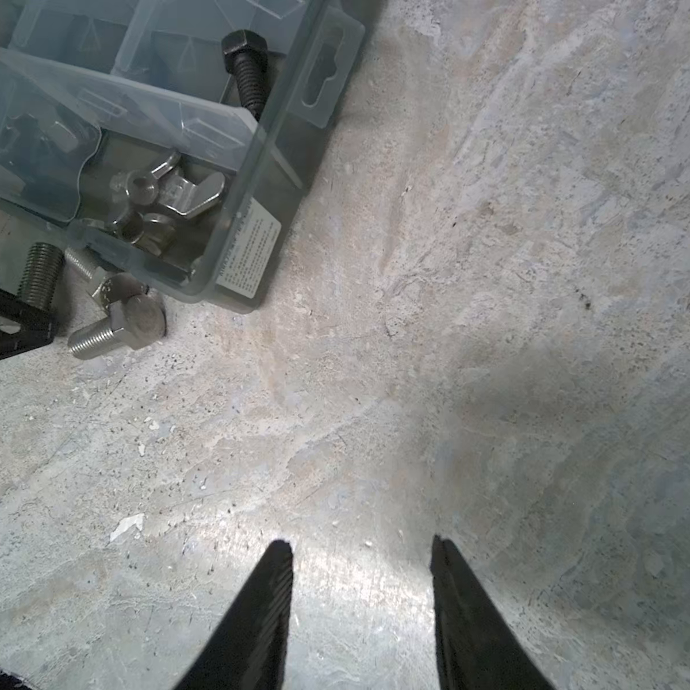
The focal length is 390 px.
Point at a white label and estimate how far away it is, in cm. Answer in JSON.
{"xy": [248, 255], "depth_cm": 16.3}
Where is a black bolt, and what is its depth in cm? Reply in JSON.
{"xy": [245, 46], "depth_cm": 18.8}
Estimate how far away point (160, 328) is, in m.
0.200
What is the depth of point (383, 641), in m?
0.152
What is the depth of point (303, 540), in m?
0.166
